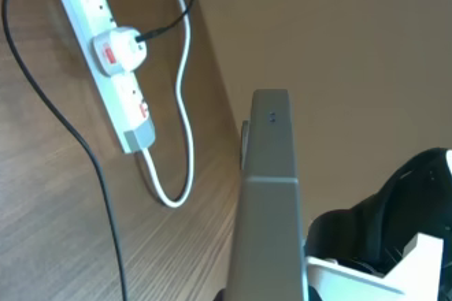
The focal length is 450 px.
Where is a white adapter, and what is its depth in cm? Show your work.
Location: (114, 51)
Endpoints: (93, 75), (146, 53)
Apparent span = sqrt((146 - 93)^2 + (75 - 53)^2) = 57 px
True span ≈ 6.7 cm
Depth = focal length * true span / apparent span = 450 * 6.7 / 57 = 52.9 cm
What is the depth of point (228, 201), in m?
0.858
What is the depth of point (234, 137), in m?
0.956
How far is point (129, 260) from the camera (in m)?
0.527
